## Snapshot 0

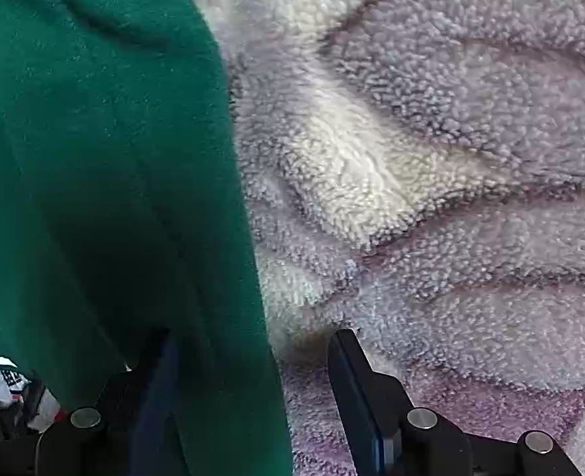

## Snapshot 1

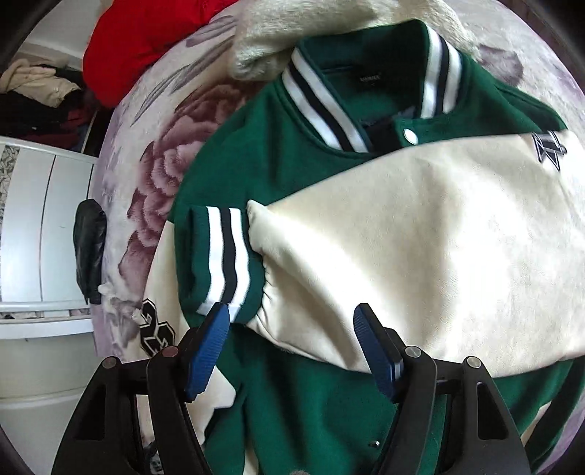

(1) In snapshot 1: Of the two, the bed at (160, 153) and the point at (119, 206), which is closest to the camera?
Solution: The bed at (160, 153) is nearer.
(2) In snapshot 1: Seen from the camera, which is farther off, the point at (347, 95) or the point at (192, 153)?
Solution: The point at (192, 153) is deeper.
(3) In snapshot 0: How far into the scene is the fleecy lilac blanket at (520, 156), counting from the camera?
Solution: 8.4 cm.
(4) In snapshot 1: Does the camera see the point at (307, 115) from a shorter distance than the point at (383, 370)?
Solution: no
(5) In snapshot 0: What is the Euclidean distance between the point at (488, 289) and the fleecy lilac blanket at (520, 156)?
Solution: Somewhere around 3.7 cm.
